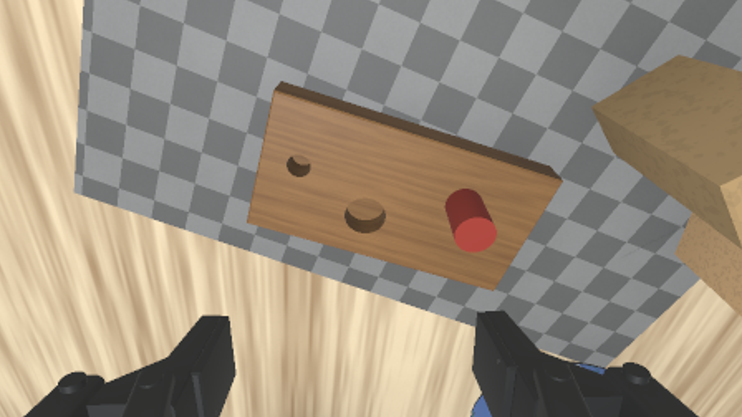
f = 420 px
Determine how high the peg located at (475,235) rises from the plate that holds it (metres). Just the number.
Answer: 0.018
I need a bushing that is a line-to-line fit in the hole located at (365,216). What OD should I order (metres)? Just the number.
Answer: 0.013
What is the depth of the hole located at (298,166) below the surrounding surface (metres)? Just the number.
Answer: 0.009
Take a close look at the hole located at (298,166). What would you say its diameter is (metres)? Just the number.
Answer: 0.007
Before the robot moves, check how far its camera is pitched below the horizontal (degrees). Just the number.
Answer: 61
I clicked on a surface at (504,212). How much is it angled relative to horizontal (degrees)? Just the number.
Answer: 0
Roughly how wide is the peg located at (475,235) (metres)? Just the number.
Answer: 0.012
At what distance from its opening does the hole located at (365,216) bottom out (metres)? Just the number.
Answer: 0.009
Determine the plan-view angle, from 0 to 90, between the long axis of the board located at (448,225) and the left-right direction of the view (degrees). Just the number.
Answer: 18
